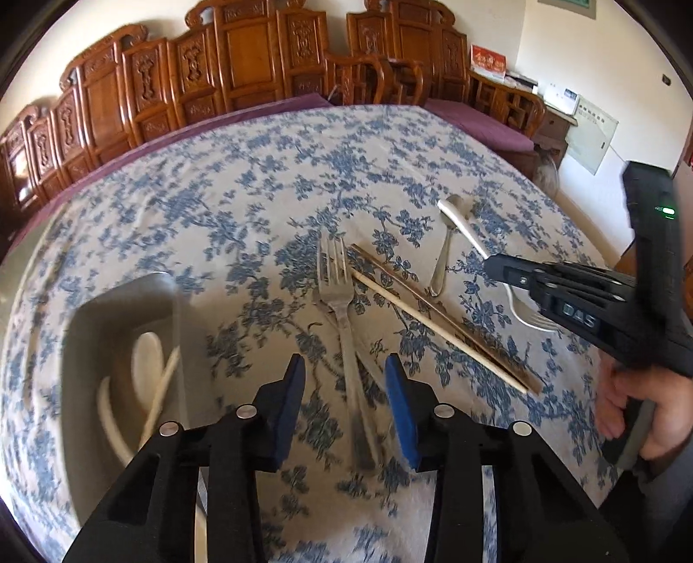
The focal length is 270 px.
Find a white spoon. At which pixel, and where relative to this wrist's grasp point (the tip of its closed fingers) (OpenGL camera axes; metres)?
[145, 360], offset (-0.147, -0.013, -0.020)

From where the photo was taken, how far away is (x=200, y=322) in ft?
0.60

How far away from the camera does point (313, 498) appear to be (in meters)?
0.13

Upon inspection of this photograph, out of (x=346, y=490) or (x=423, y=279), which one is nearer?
(x=346, y=490)

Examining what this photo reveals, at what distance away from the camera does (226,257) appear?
23.4 centimetres

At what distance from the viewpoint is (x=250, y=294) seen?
210 mm

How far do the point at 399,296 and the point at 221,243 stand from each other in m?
0.18

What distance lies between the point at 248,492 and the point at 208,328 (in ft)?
0.55

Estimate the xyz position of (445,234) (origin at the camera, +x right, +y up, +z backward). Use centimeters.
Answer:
(10.3, 6.2, -26.0)

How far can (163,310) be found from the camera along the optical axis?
6.91 inches

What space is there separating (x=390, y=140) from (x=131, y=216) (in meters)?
0.43

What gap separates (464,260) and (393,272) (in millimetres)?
79

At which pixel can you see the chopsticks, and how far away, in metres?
[445,334], 0.191 metres

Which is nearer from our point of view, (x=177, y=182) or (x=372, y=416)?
(x=372, y=416)

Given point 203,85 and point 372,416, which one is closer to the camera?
point 372,416

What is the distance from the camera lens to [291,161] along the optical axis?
1.126 feet

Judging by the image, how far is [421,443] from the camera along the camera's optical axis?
67mm

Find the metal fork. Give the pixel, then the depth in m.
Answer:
[342,312], 0.202 m

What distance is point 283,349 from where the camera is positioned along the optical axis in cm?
18.5

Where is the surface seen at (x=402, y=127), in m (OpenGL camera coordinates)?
(0.111, 0.331, -0.446)
